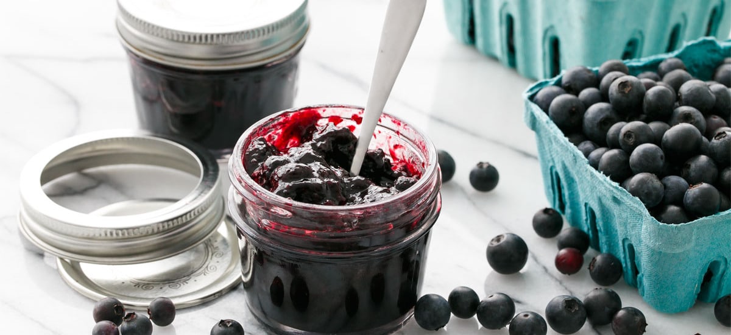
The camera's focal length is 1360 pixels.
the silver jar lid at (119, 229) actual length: 2.8 inches.
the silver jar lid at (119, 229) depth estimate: 18.8 inches.
